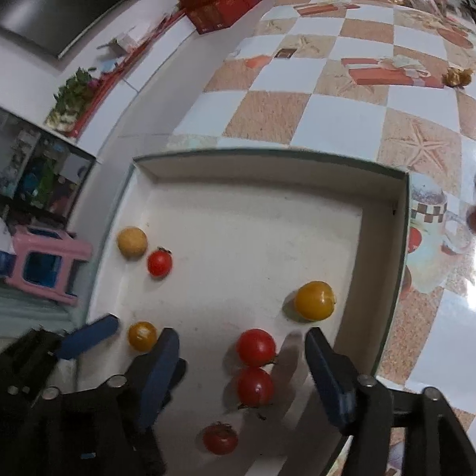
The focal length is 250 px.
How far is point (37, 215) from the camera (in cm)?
111.0
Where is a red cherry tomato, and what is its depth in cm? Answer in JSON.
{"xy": [254, 382], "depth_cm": 12.4}
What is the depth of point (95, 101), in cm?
107.3
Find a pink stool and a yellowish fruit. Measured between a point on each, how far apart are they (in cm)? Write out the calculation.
Pink stool: pixel (47, 253), depth ~ 97.2 cm
Yellowish fruit: pixel (314, 301), depth ~ 12.0 cm
Gap across the image ~ 104.5 cm
Depth gap = 97.2 - 12.0 = 85.2 cm
Straight-line distance = sqrt(gap across the image**2 + depth gap**2) = sqrt(104.5**2 + 85.2**2) = 134.8 cm
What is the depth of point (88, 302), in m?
0.183
